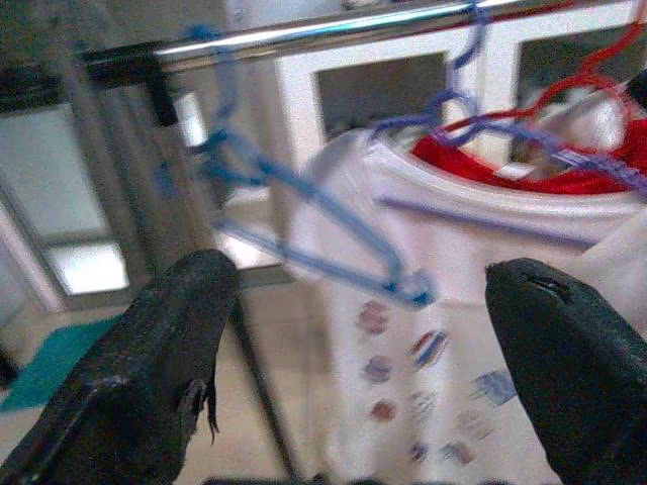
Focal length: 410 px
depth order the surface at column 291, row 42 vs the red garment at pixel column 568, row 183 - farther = red garment at pixel column 568, row 183
